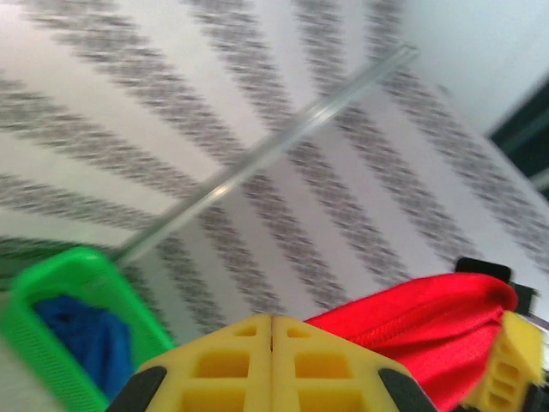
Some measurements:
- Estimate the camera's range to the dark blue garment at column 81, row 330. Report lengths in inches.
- 24.5 in.
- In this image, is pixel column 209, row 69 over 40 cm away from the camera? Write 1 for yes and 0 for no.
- 1
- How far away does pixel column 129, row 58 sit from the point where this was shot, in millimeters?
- 416 mm.
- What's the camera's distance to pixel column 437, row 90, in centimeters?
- 73.7 cm.
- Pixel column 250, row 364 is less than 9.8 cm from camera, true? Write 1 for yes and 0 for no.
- 1
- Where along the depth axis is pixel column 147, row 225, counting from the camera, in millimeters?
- 828 mm.
